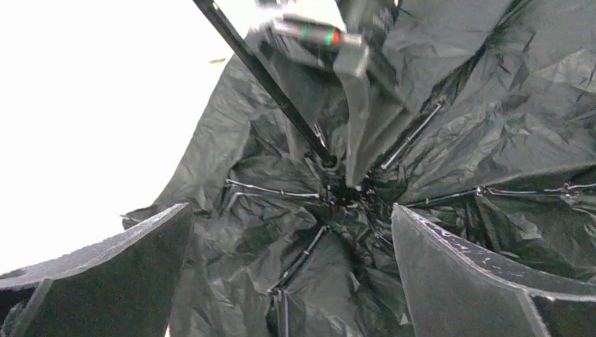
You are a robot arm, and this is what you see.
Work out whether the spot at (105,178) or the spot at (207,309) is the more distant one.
The spot at (105,178), I'd say.
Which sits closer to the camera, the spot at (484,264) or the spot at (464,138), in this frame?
The spot at (484,264), I think.
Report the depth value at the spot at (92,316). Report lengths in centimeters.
Somewhere near 8.1 cm.
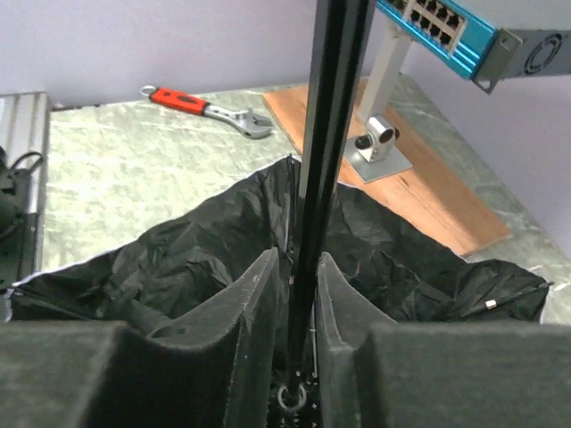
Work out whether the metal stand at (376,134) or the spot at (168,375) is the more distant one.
The metal stand at (376,134), I'd say.
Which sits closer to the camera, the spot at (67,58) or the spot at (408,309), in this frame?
The spot at (408,309), I think.
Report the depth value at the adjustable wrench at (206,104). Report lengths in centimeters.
Somewhere near 70.0 cm.
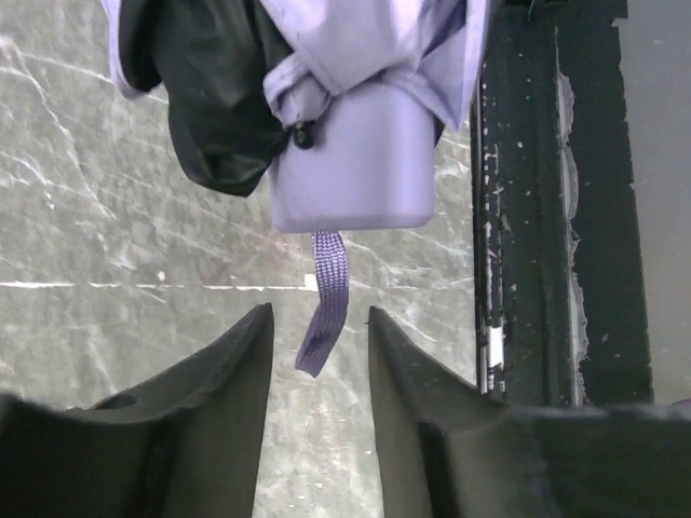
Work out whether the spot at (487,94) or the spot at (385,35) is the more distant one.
The spot at (487,94), I'd say.
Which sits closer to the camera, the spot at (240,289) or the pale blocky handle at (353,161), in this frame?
The pale blocky handle at (353,161), I think.
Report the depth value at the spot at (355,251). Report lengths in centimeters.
Somewhere near 37.9 cm.
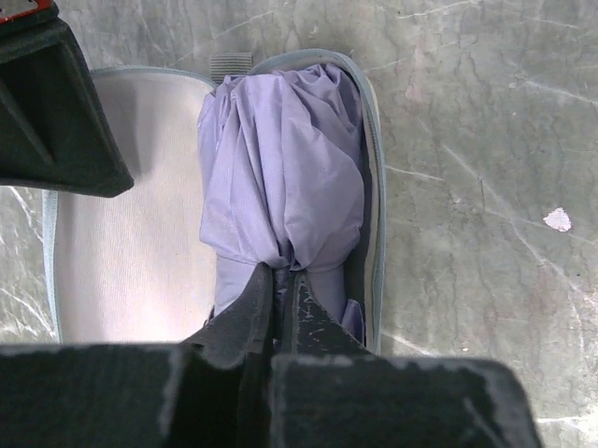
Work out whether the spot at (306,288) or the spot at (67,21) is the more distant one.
The spot at (67,21), I'd say.
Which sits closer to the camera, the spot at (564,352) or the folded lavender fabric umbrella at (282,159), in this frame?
The folded lavender fabric umbrella at (282,159), I think.
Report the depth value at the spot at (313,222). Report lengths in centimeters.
Somewhere near 13.1 cm.
